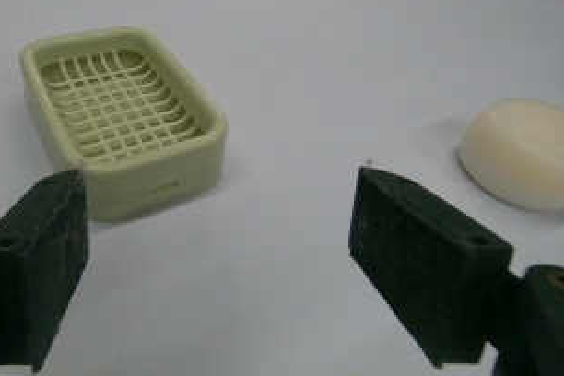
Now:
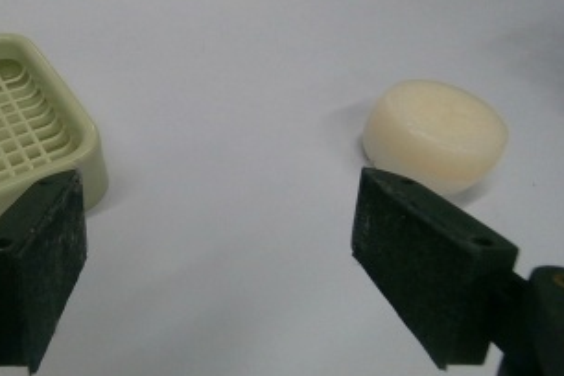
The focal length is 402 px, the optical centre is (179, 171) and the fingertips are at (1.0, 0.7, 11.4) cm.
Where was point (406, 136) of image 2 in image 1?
[513, 149]
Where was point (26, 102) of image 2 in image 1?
[148, 89]
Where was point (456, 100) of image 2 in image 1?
[562, 118]
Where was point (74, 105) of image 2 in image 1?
[201, 94]
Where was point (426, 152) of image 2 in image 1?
[534, 165]
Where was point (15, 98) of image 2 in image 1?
[138, 85]
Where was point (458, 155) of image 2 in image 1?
out of view
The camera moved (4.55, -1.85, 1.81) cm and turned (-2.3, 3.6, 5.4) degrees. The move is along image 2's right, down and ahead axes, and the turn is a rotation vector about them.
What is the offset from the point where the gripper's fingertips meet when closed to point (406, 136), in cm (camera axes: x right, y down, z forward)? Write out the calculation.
Same point in image 1: (513, 149)
Lens distortion: small
Corrected for the turn = (513, 149) rotated by (2.3, -3.6, -5.4) degrees = (470, 105)
Parallax in x = 470 - 406 = 64 px
Pixels from centre = 470 - 179 = 291 px
Depth = (focal length * move right - pixels from centre * move ahead) / parallax = (402 * 4.55 - 291 * 1.81) / 64 = (1829.1 - 526.71) / 64 = 1302.39 / 64 = 20.3 cm
Right of the camera = (x - centre x) * depth / focal length = (406 - 179) * 20.3 / 402 = 11.5 cm
Down from the camera = (y - centre y) * depth / focal length = (136 - 171) * 20.3 / 402 = -1.8 cm
From the fingertips = (right, down, depth) - fingertips = (11.5, -1.8, 20.3) - (1.0, 0.7, 11.4) = (10.5, -2.5, 8.9) cm
Between the fingers? no
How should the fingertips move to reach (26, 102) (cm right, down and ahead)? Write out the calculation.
Same point in image 1: (148, 89)
Lens distortion: small
Corrected for the turn = (148, 89) rotated by (2.3, -3.6, -5.4) degrees = (114, 76)
Parallax in x = 114 - 26 = 88 px
Pixels from centre = 114 - 179 = -65 px
Depth = (focal length * move right - pixels from centre * move ahead) / parallax = (402 * 4.55 - (-65) * 1.81) / 88 = (1829.1 - (-117.65)) / 88 = 1946.75 / 88 = 22.1 cm
Right of the camera = (x - centre x) * depth / focal length = (26 - 179) * 22.1 / 402 = -8.4 cm
Down from the camera = (y - centre y) * depth / focal length = (102 - 171) * 22.1 / 402 = -3.8 cm
From the fingertips = (right, down, depth) - fingertips = (-8.4, -3.8, 22.1) - (1.0, 0.7, 11.4) = (-9.4, -4.5, 10.7) cm
Between the fingers? no
